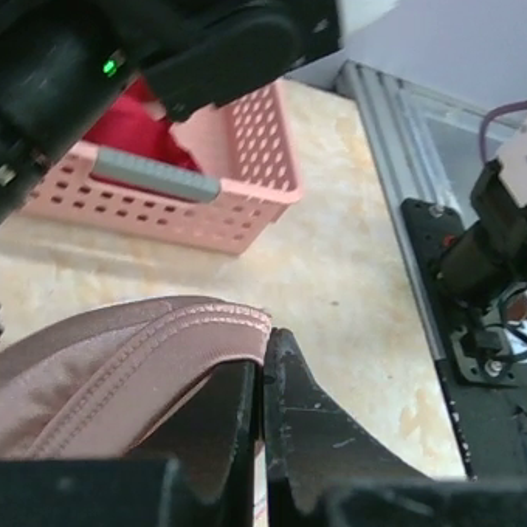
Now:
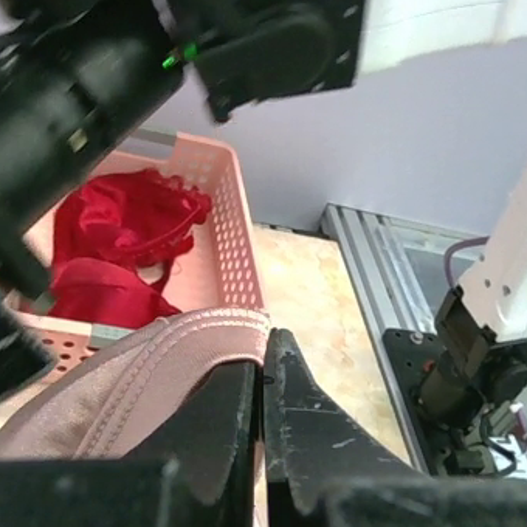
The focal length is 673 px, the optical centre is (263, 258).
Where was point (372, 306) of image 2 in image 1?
[391, 173]
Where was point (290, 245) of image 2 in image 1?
[306, 100]
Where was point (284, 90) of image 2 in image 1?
moved
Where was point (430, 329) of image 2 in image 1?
[450, 203]
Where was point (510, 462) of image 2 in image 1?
out of view
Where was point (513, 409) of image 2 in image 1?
out of view
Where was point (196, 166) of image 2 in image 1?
out of view
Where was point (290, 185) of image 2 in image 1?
hidden
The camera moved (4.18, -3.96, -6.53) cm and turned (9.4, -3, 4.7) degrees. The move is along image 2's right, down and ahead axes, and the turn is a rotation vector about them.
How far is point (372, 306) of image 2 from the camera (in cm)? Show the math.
Same point in image 1: (391, 173)
Lens distortion: small
Without the rotation = (391, 173) rotated by (-9.4, 3, -4.7) degrees = (424, 272)
Shift in x = 424 - 372 = 52 px
Pixels from centre = 424 - 263 = 161 px
Depth = (focal length · move right - pixels from centre · move ahead) / shift = (673 · 4.18 - 161 · (-6.53)) / 52 = (2813.14 - (-1051.33)) / 52 = 3864.47 / 52 = 74.3 cm
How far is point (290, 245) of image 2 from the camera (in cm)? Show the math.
Same point in image 1: (306, 100)
Lens distortion: small
Without the rotation = (306, 100) rotated by (-9.4, 3, -4.7) degrees = (332, 208)
Shift in x = 332 - 290 = 42 px
Pixels from centre = 332 - 263 = 69 px
Depth = (focal length · move right - pixels from centre · move ahead) / shift = (673 · 4.18 - 69 · (-6.53)) / 42 = (2813.14 - (-450.57)) / 42 = 3263.71 / 42 = 77.7 cm
